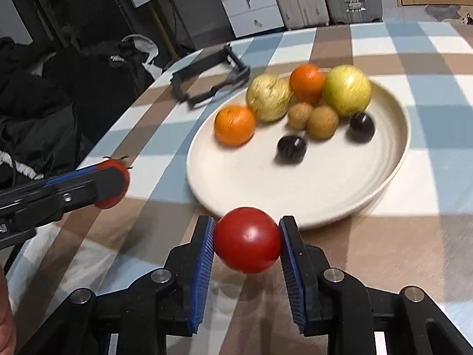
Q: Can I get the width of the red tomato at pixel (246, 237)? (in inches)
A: About 1.1 in, judging by the image.
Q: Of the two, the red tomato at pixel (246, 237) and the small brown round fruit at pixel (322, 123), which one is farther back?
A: It's the small brown round fruit.
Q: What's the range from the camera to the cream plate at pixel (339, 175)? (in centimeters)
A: 20.8 cm from the camera.
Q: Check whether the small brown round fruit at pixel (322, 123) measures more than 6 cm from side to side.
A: no
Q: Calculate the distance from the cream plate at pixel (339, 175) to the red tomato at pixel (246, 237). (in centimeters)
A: roughly 12.7 cm
